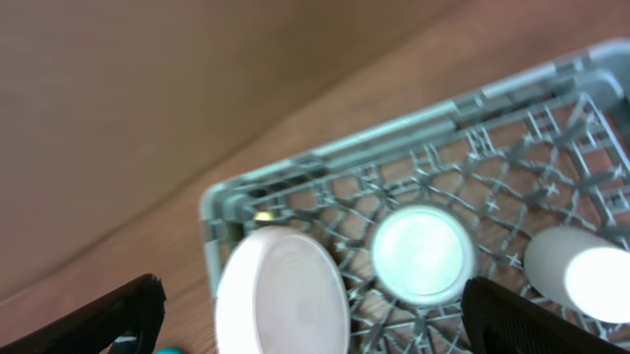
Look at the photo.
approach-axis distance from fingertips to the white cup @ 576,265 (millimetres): 128
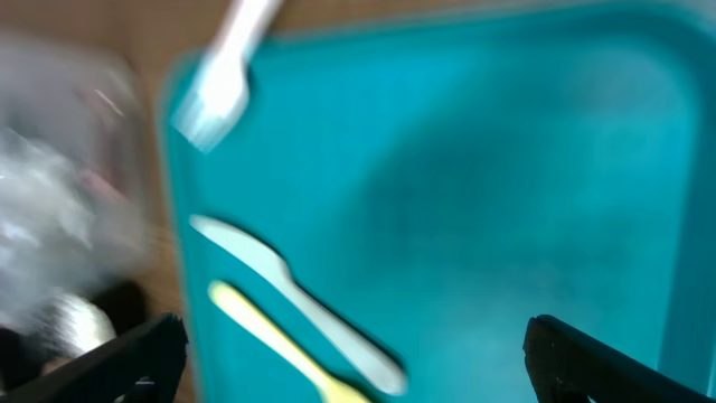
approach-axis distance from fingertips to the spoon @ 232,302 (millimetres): 141
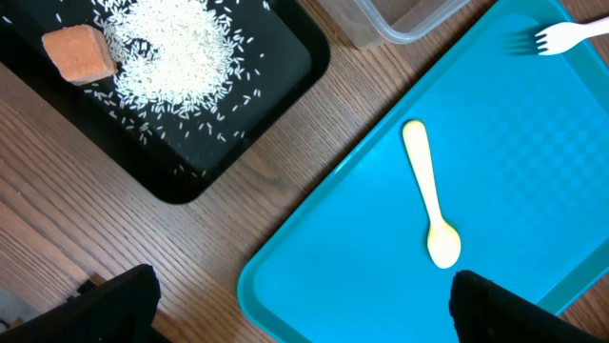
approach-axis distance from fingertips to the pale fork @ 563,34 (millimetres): 227
